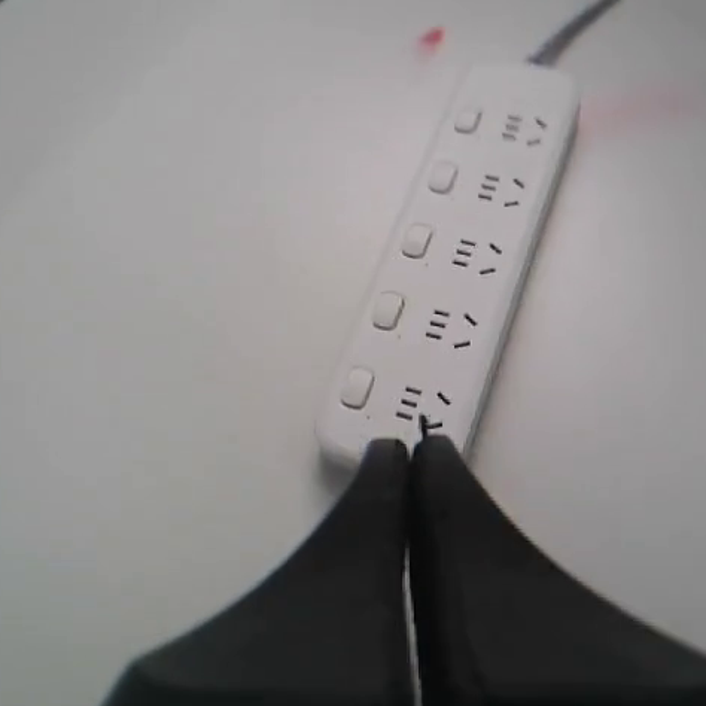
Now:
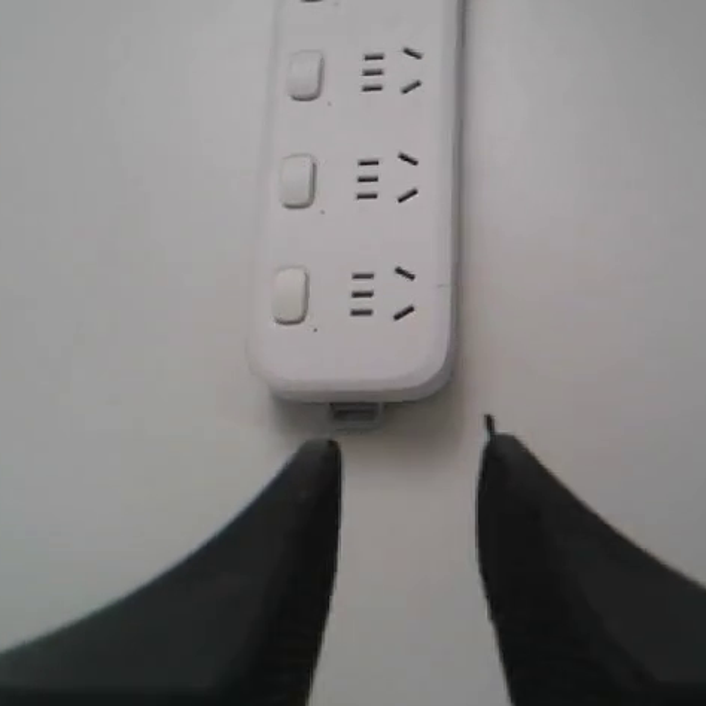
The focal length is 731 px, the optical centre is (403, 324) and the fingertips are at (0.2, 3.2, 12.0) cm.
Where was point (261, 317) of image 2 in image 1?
[332, 397]
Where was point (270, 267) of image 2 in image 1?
[349, 364]
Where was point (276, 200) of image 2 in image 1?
[368, 319]
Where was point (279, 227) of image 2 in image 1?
[365, 338]
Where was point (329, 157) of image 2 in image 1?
[416, 300]
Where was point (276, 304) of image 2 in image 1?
[345, 391]
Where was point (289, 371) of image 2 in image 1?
[341, 440]
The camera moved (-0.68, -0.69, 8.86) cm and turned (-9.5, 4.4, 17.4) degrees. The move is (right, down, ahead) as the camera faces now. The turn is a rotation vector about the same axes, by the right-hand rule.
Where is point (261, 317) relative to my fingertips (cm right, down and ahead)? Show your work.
Same point in image 1: (332, 397)
Lens distortion: small
Corrected for the turn = (332, 397) rotated by (9.5, -4.4, -17.4) degrees = (283, 304)
Parallax in x = 283 - 261 = 22 px
Pixels from centre = 283 - 403 = -120 px
Depth = (focal length * move right - pixels from centre * move ahead) / parallax = (731 * (-0.68) - (-120) * 8.86) / 22 = (-497.08 - (-1063.2)) / 22 = 566.12 / 22 = 25.7 cm
Right of the camera = (x - centre x) * depth / focal length = (261 - 403) * 25.7 / 731 = -5.0 cm
Down from the camera = (y - centre y) * depth / focal length = (317 - 324) * 25.7 / 731 = -0.2 cm
From the fingertips = (right, down, depth) - fingertips = (-5.0, -0.2, 25.7) - (0.2, 3.2, 12.0) = (-5.2, -3.4, 13.7) cm
Would the fingertips close on that exact spot? no
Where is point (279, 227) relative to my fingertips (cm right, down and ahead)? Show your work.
Same point in image 1: (365, 338)
Lens distortion: small
Corrected for the turn = (365, 338) rotated by (9.5, -4.4, -17.4) degrees = (296, 237)
Parallax in x = 296 - 279 = 17 px
Pixels from centre = 296 - 403 = -107 px
Depth = (focal length * move right - pixels from centre * move ahead) / parallax = (731 * (-0.68) - (-107) * 8.86) / 17 = (-497.08 - (-948.02)) / 17 = 450.94 / 17 = 26.5 cm
Right of the camera = (x - centre x) * depth / focal length = (279 - 403) * 26.5 / 731 = -4.5 cm
Down from the camera = (y - centre y) * depth / focal length = (227 - 324) * 26.5 / 731 = -3.5 cm
From the fingertips = (right, down, depth) - fingertips = (-4.5, -3.5, 26.5) - (0.2, 3.2, 12.0) = (-4.7, -6.7, 14.5) cm
Would the fingertips close on that exact spot? no
